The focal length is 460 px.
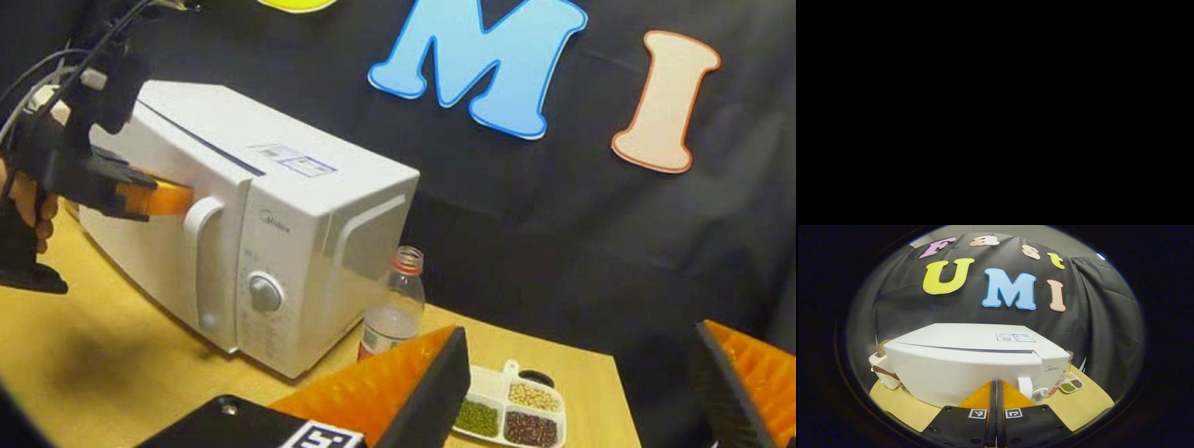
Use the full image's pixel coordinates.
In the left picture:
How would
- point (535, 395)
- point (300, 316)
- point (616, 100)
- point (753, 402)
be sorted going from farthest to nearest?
point (616, 100)
point (535, 395)
point (300, 316)
point (753, 402)

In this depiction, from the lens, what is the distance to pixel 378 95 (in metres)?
0.826

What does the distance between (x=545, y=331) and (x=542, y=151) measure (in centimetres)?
39.9

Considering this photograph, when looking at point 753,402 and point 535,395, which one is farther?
point 535,395

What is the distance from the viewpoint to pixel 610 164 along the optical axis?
0.725 meters

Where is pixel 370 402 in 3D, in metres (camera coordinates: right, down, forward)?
(-0.011, 0.052, 0.110)

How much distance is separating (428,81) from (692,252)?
0.616 metres

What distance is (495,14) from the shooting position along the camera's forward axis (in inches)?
28.67

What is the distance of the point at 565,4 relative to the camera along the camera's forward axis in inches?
26.84

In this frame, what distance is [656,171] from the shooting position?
2.303ft

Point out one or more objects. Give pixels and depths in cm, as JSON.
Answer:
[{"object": "microwave oven", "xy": [244, 219], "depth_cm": 41.5}, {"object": "bottle", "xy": [393, 306], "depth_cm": 44.7}, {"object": "sectioned dish", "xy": [510, 422], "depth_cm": 49.7}]

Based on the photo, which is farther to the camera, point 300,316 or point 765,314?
point 765,314

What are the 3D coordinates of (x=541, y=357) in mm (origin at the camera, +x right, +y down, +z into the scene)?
(219, 260, 701)

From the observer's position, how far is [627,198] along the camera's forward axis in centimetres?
72.6

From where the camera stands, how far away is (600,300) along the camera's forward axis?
783 mm

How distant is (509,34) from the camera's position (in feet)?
2.374

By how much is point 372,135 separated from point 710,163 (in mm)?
642

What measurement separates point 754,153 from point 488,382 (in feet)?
2.169
